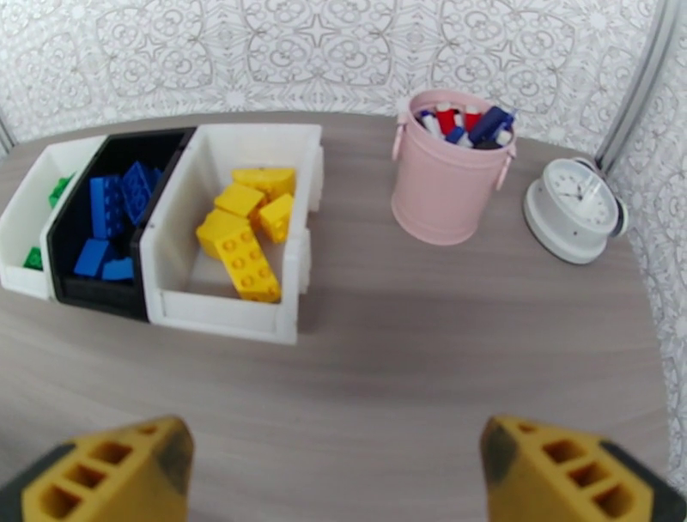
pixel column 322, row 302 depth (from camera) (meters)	0.30
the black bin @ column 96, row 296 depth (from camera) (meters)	0.25
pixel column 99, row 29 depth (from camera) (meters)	0.34
